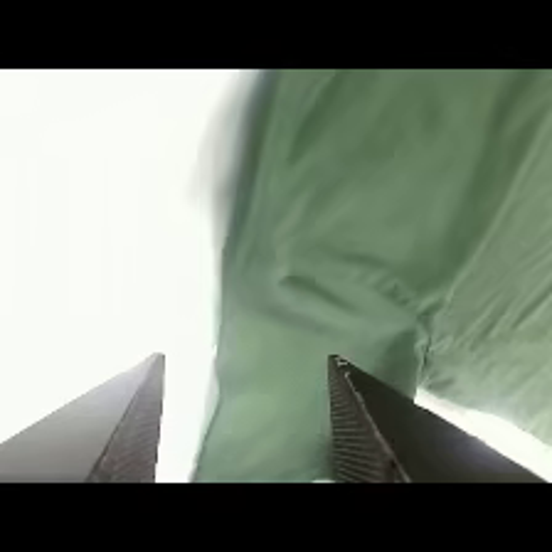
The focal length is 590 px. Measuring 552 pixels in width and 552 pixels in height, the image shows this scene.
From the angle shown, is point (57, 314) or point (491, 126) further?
point (491, 126)

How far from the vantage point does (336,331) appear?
0.313 m

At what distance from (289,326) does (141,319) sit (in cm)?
8.4

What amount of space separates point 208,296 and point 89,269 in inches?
2.24

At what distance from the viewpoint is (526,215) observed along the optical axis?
0.358 meters

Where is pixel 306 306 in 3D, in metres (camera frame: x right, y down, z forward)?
(0.024, 0.010, 0.288)

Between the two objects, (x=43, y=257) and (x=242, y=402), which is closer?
(x=43, y=257)

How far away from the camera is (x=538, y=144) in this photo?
321mm

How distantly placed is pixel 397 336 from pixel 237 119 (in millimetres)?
187

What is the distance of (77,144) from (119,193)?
0.023 metres

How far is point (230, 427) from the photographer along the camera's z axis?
0.311 meters

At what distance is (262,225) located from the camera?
0.794ft

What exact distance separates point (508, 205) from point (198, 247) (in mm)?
203

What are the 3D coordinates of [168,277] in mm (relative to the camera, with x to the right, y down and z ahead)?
(-34, -3, 228)

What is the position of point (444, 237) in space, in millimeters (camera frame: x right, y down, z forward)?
(102, -26, 323)

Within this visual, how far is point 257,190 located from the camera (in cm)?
22.9

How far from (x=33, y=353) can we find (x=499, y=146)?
0.796ft

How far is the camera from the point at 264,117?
211 millimetres

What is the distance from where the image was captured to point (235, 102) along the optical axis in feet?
0.659

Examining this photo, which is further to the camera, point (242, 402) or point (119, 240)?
point (242, 402)

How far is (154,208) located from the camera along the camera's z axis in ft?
0.677
